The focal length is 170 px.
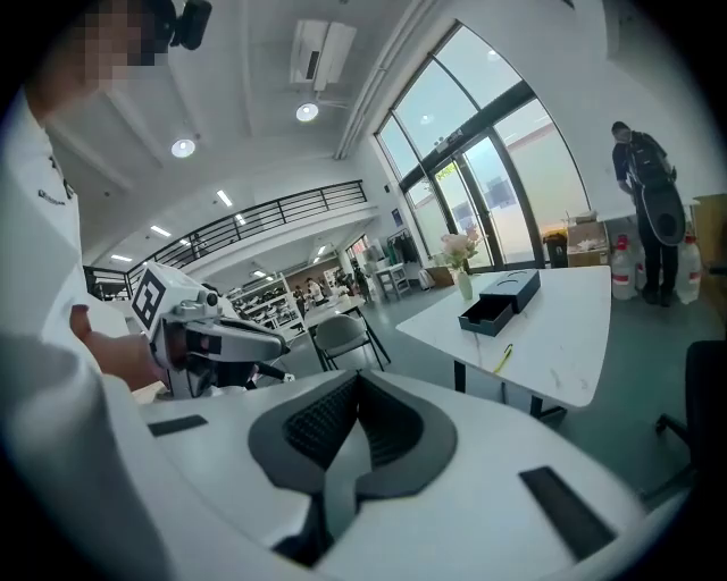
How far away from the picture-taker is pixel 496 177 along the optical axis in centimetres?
218.5

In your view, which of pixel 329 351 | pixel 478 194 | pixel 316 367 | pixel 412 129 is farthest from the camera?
pixel 412 129

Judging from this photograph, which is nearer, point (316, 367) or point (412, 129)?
point (316, 367)

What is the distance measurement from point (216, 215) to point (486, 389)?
20.004ft

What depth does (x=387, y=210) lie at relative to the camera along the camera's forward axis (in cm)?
451.9

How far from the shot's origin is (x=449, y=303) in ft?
2.549

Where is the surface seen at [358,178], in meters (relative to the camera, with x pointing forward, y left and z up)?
(5.005, 0.083, 3.458)

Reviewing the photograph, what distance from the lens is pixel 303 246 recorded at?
5052mm

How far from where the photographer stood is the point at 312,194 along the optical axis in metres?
4.482

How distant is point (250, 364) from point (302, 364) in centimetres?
279.0

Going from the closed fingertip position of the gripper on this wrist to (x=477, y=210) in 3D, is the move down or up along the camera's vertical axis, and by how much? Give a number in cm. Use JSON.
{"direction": "up", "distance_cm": 150.6}

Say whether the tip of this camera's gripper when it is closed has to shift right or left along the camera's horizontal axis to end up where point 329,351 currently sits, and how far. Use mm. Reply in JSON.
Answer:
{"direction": "left", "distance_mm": 281}

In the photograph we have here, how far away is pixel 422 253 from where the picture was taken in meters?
4.147

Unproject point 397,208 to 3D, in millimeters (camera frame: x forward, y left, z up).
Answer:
(4177, -933, 2018)

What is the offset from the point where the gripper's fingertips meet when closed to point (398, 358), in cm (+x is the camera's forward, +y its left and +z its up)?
(173.0, -42.8, -76.5)

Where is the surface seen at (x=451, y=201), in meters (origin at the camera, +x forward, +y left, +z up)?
(3.193, -1.926, 1.802)

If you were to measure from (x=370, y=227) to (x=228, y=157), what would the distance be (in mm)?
4860

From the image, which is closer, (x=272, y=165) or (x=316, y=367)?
(x=316, y=367)

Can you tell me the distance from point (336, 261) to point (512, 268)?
506.9 cm

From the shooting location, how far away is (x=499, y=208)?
241.1 centimetres

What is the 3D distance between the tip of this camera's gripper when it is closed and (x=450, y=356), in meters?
0.458

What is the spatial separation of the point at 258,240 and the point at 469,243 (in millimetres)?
4238

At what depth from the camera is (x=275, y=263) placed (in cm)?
488.3

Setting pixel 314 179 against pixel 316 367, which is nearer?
pixel 316 367

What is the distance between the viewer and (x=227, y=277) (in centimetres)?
422.1

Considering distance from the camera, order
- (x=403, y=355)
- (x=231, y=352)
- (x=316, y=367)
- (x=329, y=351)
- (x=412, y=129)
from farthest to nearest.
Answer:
(x=412, y=129) → (x=316, y=367) → (x=403, y=355) → (x=329, y=351) → (x=231, y=352)

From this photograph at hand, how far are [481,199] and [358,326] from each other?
126.51 inches
